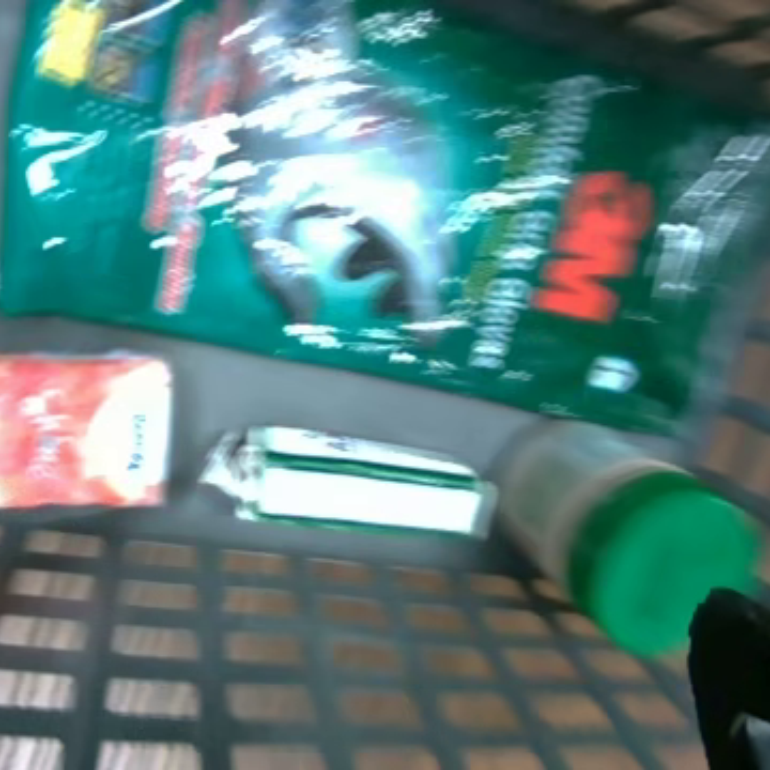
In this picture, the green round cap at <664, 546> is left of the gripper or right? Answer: right
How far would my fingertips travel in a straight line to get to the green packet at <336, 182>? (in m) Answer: 0.183 m
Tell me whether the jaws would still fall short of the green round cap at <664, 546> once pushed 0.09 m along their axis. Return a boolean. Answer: true
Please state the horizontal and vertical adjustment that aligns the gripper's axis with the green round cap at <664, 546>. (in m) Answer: right by 0.116 m, down by 0.086 m
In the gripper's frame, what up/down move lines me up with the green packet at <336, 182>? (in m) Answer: up by 0.029 m
